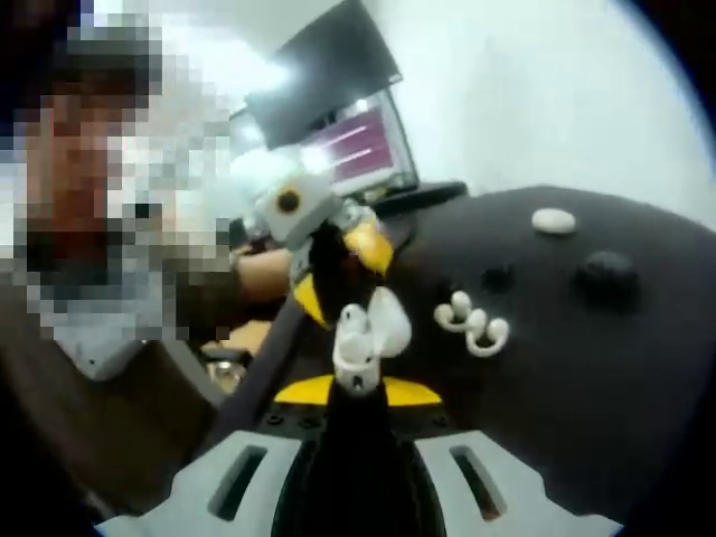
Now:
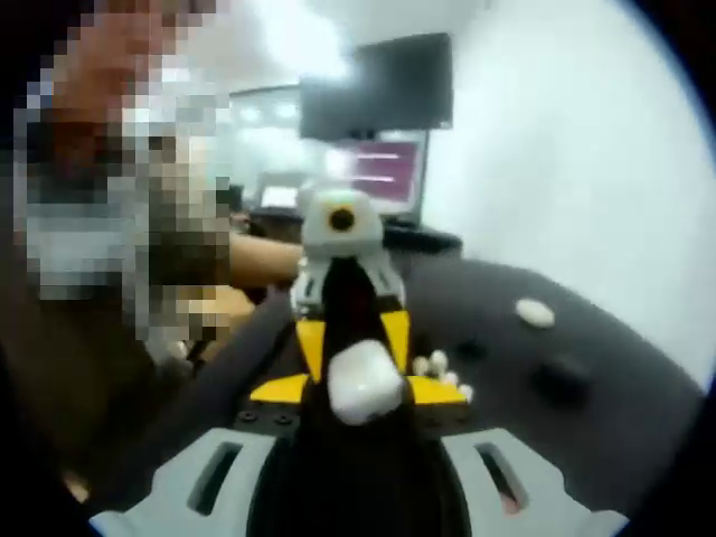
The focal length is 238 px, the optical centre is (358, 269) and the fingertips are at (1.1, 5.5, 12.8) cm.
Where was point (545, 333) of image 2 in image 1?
[571, 238]
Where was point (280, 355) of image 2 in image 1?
[302, 350]
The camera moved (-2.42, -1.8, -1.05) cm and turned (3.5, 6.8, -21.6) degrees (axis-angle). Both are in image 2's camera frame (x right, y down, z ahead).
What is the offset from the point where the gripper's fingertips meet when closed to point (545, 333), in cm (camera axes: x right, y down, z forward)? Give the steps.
In image 1: (571, 238)
Lens distortion: too large to triangulate
Depth ≈ 23.0 cm
Right of the camera ≈ 24.4 cm
Down from the camera ≈ 8.4 cm
From the fingertips = (right, down, depth) − fingertips = (24.4, 8.4, 23.0) − (1.1, 5.5, 12.8) = (23.3, 2.9, 10.2) cm
Between the fingers? no
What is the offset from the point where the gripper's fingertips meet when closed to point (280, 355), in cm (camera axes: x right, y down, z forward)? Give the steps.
In image 1: (302, 350)
Lens distortion: small
Corrected for the turn = (302, 350) rotated by (-3.5, -6.8, 21.6) degrees = (239, 336)
Shift in x = 239 − 280 = -41 px
Pixels from centre = 239 − 358 = -119 px
Depth = (focal length × move right − pixels from centre × move ahead) ÷ shift = (238 × (-2.42) − (-119) × (-1.05)) ÷ (-41) = (-575.96 − 124.95) ÷ (-41) = -700.91 ÷ (-41) = 17.1 cm
Right of the camera ≈ -6.2 cm
Down from the camera ≈ 6.7 cm
From the fingertips = (right, down, depth) − fingertips = (-6.2, 6.7, 17.1) − (1.1, 5.5, 12.8) = (-7.3, 1.2, 4.3) cm
Between the fingers? no
